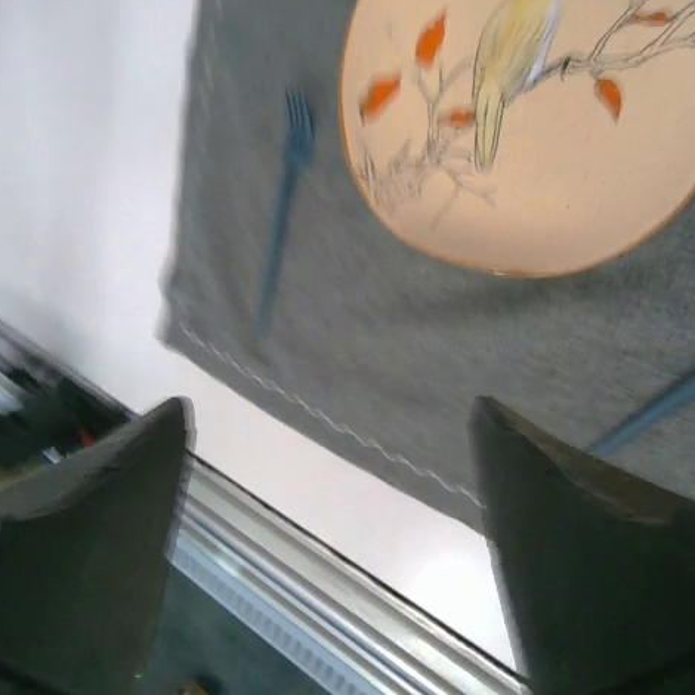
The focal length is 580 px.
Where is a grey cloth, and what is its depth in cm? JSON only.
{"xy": [380, 351], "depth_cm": 38.5}
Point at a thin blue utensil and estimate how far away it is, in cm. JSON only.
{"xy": [297, 148], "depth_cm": 38.5}
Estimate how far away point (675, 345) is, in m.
0.29
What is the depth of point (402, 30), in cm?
32.0
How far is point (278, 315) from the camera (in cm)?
42.6
